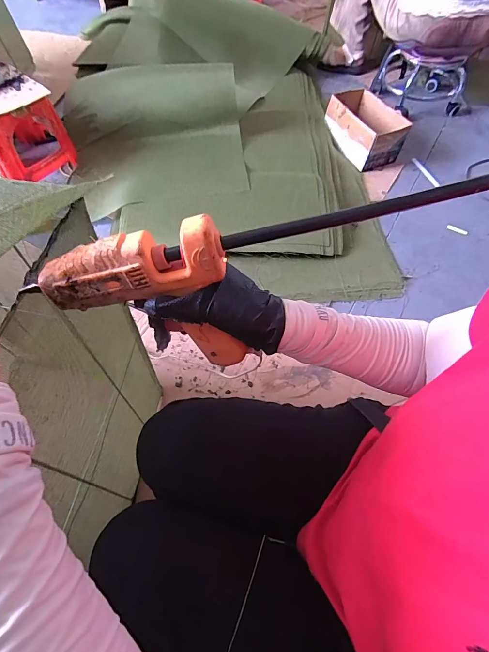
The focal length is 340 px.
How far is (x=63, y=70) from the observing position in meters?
1.664

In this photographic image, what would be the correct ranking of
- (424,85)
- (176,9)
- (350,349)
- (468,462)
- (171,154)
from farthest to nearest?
1. (424,85)
2. (176,9)
3. (171,154)
4. (350,349)
5. (468,462)

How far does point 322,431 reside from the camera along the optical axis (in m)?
0.445

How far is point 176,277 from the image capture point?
27.8 cm

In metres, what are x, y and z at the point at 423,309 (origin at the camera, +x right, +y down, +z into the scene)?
(0.516, -0.042, 1.031)

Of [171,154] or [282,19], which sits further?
[282,19]

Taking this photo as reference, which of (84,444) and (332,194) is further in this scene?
(332,194)

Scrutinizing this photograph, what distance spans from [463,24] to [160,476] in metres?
1.728

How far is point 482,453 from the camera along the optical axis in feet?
0.730

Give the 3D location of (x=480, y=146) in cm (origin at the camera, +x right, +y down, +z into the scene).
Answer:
(92.3, -70.0, 145.6)

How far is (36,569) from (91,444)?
15.02 inches

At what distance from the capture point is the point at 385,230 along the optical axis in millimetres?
1182

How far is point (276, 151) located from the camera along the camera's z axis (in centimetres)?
126.7

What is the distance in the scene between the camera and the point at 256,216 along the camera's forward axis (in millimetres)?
1138

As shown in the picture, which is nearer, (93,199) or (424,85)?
(93,199)

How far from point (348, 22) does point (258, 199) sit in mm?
1080

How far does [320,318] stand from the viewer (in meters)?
0.330

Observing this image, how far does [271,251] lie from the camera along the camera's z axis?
105.3 centimetres

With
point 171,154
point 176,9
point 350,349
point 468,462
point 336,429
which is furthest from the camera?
point 176,9

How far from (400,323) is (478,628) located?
11.01 inches

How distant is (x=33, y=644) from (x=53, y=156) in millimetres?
1440

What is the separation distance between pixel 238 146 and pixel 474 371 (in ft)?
3.907

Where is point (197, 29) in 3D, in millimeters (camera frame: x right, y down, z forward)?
(-211, -1276, 1547)
